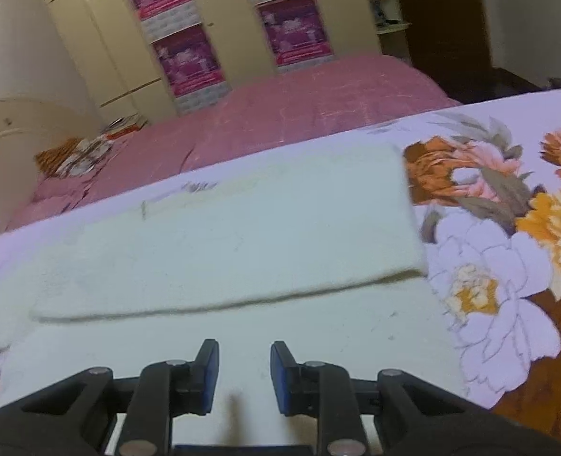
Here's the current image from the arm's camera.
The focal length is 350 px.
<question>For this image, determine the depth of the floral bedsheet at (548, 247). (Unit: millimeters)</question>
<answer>197 millimeters</answer>
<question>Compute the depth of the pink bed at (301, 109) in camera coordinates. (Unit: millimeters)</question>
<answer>1223 millimeters</answer>
